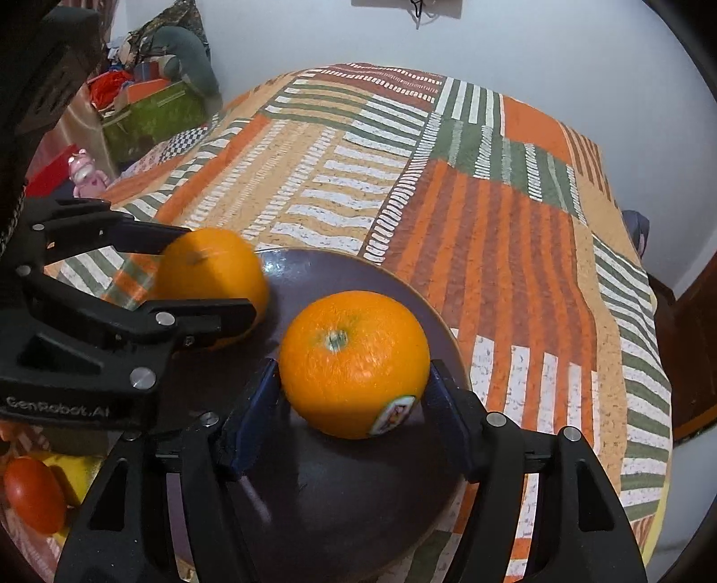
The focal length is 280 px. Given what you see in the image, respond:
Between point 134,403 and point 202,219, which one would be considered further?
point 202,219

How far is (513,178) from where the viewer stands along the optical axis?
0.792ft

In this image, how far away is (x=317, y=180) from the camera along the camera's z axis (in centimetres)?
24.1

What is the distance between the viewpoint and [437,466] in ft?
0.327

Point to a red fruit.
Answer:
(33, 493)

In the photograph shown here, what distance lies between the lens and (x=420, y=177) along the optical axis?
0.235 meters

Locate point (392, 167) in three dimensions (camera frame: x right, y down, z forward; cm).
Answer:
(4.1, -12.6, 24.6)

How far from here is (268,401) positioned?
0.096 m

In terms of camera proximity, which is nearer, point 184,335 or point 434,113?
point 184,335

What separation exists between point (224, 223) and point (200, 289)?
0.126 metres

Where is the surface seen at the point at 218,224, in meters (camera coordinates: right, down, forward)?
(-0.116, -0.064, 0.219)

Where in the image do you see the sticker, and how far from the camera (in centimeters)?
(394, 415), 9.4 centimeters

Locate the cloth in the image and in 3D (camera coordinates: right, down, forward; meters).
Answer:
[493, 224], at (0.122, -0.062, 0.208)

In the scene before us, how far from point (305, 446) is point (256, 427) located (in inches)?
1.68

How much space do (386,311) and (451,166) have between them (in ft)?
0.709

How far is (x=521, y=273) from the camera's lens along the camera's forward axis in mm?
181

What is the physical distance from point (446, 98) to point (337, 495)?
459 millimetres

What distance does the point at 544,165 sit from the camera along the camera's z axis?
0.257m

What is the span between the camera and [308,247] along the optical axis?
182mm

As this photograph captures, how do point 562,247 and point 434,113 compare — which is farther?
point 434,113
